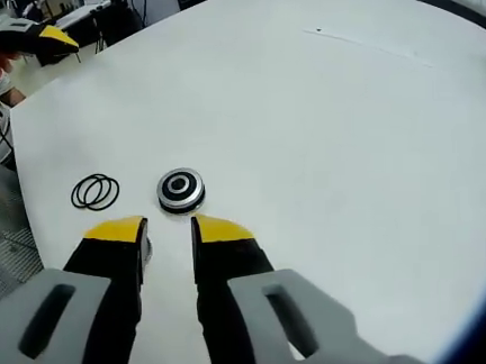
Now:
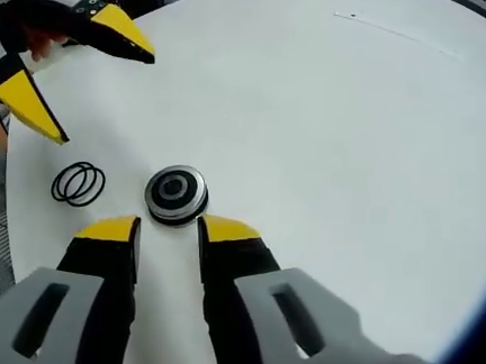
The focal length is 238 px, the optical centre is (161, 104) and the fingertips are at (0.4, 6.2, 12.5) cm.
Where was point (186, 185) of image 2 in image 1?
[188, 183]
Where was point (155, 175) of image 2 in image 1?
[164, 176]
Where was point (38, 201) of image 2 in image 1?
[60, 210]
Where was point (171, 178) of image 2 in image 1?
[177, 177]
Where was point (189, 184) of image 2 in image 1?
[190, 182]
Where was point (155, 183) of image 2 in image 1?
[165, 182]
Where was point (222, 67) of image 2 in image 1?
[203, 85]
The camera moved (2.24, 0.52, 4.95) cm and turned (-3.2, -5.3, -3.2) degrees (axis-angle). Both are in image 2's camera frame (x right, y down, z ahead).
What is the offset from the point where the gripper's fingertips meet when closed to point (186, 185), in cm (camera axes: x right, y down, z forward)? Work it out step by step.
Match in image 1: (188, 183)
Lens distortion: small
With the camera's turn undone = (188, 183) rotated by (3.2, 5.3, 3.2) degrees = (206, 171)
Shift in x = 206 - 186 = 20 px
Pixels from centre = 206 - 161 = 45 px
Depth = (focal length × move right - pixels from centre × move ahead) / shift = (238 × 2.24 - 45 × 4.95) / 20 = (533.12 - 222.75) / 20 = 310.37 / 20 = 15.5 cm
Right of the camera ≈ 1.7 cm
Down from the camera ≈ 5.5 cm
From the fingertips = (right, down, depth) - fingertips = (1.7, 5.5, 15.5) - (0.4, 6.2, 12.5) = (1.3, -0.7, 3.0) cm
Between the fingers? no
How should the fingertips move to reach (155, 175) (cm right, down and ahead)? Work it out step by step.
Match in image 1: (164, 176)
Lens distortion: small
With the camera's turn undone = (164, 176) rotated by (3.2, 5.3, 3.2) degrees = (182, 163)
Shift in x = 182 - 155 = 27 px
Pixels from centre = 182 - 161 = 21 px
Depth = (focal length × move right - pixels from centre × move ahead) / shift = (238 × 2.24 - 21 × 4.95) / 27 = (533.12 - 103.95) / 27 = 429.17 / 27 = 15.9 cm
Right of the camera ≈ -0.4 cm
Down from the camera ≈ 4.9 cm
From the fingertips = (right, down, depth) - fingertips = (-0.4, 4.9, 15.9) - (0.4, 6.2, 12.5) = (-0.8, -1.3, 3.4) cm
Between the fingers? no
